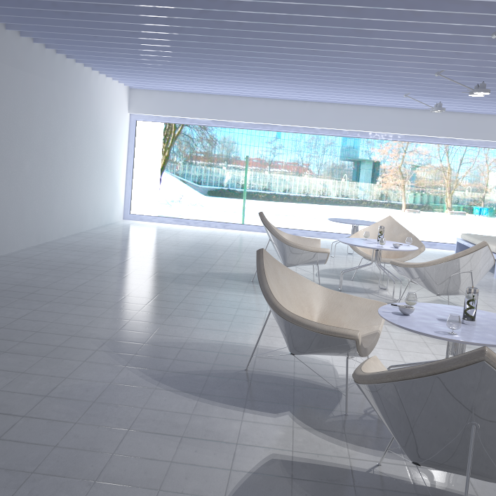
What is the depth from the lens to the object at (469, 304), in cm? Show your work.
Opposite edges: (472, 286), (468, 321)
True size across the line of sight ≈ 17.6 cm
Size in pixels = √((472 - 468)² + (321 - 286)²) = 35 px
Focal length ≈ 620 px
Distance = focal length × true size / size in pixels = 620 × 17.6 / 35 = 311.8 cm
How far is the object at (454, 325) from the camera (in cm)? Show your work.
Opposite edges: (453, 313), (453, 334)
True size across the line of sight ≈ 9.7 cm
Size in pixels = 334 - 313 = 21 px
Distance = focal length × true size / size in pixels = 620 × 9.7 / 21 = 286.4 cm
